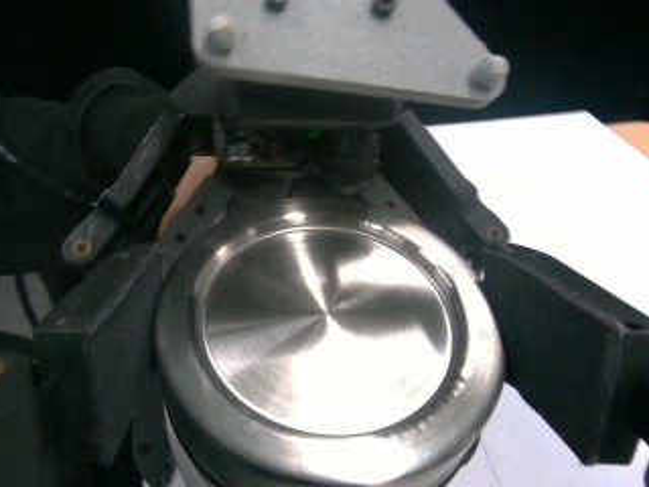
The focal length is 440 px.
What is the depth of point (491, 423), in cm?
27.1
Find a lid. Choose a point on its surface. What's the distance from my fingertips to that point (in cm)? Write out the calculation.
Where the fingertips would meet: pixel (318, 268), depth ≈ 11.2 cm
Lid: pixel (325, 325), depth ≈ 8.0 cm
Ahead = object depth - fingertip depth = 8.0 - 11.2 = -3.2 cm
Right of the fingertips ≈ -0.1 cm
Down from the fingertips ≈ 0.8 cm
Straight-line distance = sqrt(ahead^2 + right^2 + down^2) = sqrt((-3.2)^2 + (-0.1)^2 + 0.8^2) = 3.3 cm
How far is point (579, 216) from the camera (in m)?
0.403
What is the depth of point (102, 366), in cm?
6.7
